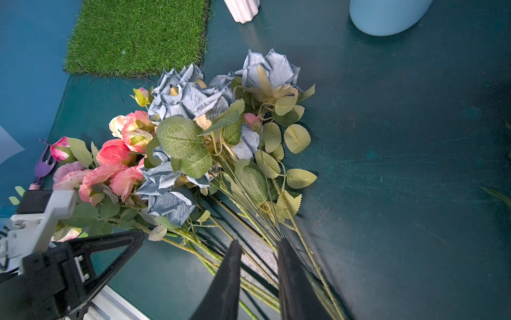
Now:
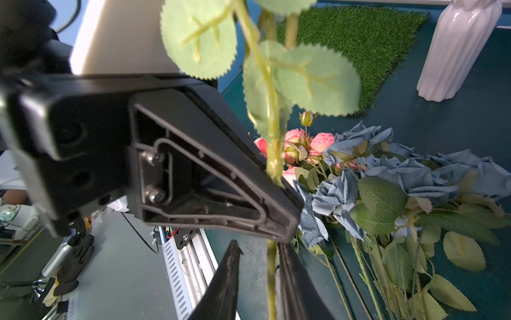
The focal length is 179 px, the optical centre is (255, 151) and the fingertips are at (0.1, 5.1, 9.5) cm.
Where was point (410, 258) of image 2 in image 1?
[261, 171]
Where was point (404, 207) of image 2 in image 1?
[201, 134]
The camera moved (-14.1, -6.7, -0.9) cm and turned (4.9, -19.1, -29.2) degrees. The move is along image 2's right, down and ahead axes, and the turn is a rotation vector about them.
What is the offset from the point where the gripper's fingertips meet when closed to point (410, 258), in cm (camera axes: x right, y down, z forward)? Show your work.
In image 1: (261, 171)
Lens distortion: small
With the camera's turn undone = (261, 171) rotated by (-4.9, 19.1, 29.2) degrees = (306, 204)
Shift in x = 306 - 410 = -104 px
Pixels from centre = 306 - 255 = 51 px
Depth = (focal length · move right - pixels from centre · move ahead) / shift = (179 · (-14.1) - 51 · (-0.9)) / (-104) = (-2523.9 - (-45.9)) / (-104) = -2478 / (-104) = 23.8 cm
Right of the camera ≈ 20.7 cm
Down from the camera ≈ 13.3 cm
Offset = (right, down, depth) - fingertips = (20.7, 13.3, 23.8) - (0.1, 5.1, 9.5) = (20.6, 8.2, 14.3) cm
Would closing now pinch that exact spot? no
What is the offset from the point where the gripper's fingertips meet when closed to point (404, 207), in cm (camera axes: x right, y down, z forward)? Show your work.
In image 1: (201, 134)
Lens distortion: small
With the camera's turn undone = (201, 134) rotated by (-4.9, 19.1, 29.2) degrees = (271, 141)
Shift in x = 271 - 404 = -133 px
Pixels from centre = 271 - 255 = 16 px
Depth = (focal length · move right - pixels from centre · move ahead) / shift = (179 · (-14.1) - 16 · (-0.9)) / (-133) = (-2523.9 - (-14.4)) / (-133) = -2509.5 / (-133) = 18.9 cm
Right of the camera ≈ 15.8 cm
Down from the camera ≈ 5.6 cm
Offset = (right, down, depth) - fingertips = (15.8, 5.6, 18.9) - (0.1, 5.1, 9.5) = (15.7, 0.5, 9.4) cm
Would closing now pinch that exact spot? no
